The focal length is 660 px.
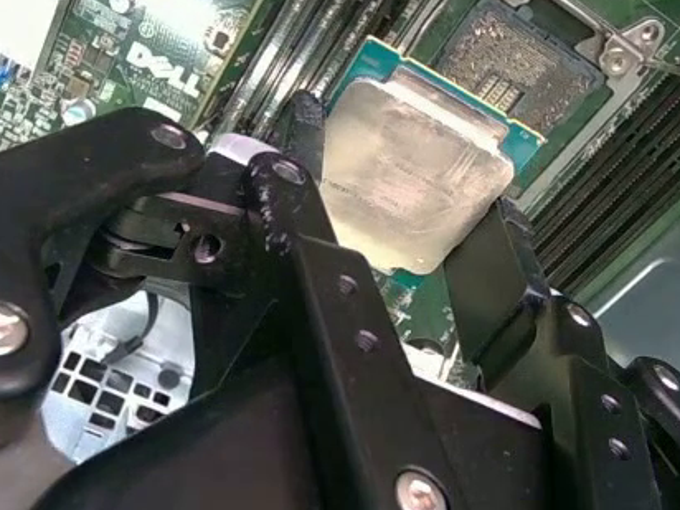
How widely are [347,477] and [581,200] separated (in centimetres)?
20.5

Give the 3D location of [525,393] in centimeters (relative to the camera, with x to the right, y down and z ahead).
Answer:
(3.0, 2.2, 10.6)

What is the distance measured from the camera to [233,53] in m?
0.207

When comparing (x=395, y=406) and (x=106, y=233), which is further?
(x=106, y=233)

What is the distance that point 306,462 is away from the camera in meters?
0.069

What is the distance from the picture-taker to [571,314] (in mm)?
119

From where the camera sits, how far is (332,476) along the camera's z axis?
2.57 inches

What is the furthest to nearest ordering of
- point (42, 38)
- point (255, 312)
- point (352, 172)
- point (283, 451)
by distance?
point (42, 38)
point (352, 172)
point (255, 312)
point (283, 451)

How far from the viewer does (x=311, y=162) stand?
123mm

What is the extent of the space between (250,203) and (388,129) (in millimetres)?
43

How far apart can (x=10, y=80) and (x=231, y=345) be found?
0.175 m

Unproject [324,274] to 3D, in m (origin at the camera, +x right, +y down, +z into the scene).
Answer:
(-0.002, 0.003, 0.087)

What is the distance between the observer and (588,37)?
204 millimetres

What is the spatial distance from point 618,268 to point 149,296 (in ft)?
0.641

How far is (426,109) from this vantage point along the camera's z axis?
0.441 ft

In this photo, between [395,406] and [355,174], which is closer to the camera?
[395,406]

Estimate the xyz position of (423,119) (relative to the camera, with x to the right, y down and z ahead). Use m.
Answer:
(0.017, -0.028, 0.135)

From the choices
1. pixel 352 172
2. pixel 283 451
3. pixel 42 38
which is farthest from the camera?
pixel 42 38

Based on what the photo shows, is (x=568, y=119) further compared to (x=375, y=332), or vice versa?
(x=568, y=119)

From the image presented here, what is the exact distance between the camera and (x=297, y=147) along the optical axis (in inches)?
5.00

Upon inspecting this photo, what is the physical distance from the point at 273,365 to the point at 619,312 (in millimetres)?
214

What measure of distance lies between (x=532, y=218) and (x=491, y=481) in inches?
7.19

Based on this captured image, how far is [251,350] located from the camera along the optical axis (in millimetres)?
94
